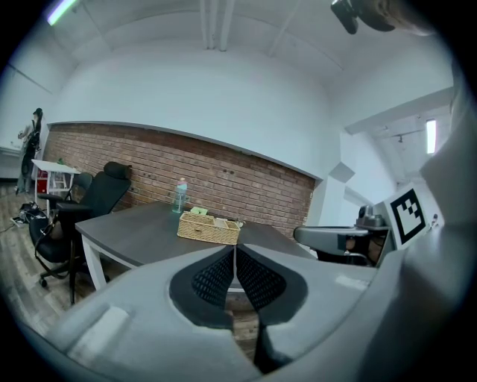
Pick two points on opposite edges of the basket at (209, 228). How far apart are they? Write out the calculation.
Real span ≈ 30.3 cm
Edge pixels: (178, 223), (238, 234)
Span in pixels = sqrt((238 - 178)^2 + (234 - 223)^2) = 61 px
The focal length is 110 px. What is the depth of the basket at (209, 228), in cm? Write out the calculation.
Distance from the camera = focal length * real span / span in pixels = 110 * 30.3 / 61 = 54.6 cm
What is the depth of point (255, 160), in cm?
116.0
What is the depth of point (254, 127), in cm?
101.0
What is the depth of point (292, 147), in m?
1.10
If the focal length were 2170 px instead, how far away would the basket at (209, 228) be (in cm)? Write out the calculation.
Distance from the camera = focal length * real span / span in pixels = 2170 * 30.3 / 61 = 1077.9 cm
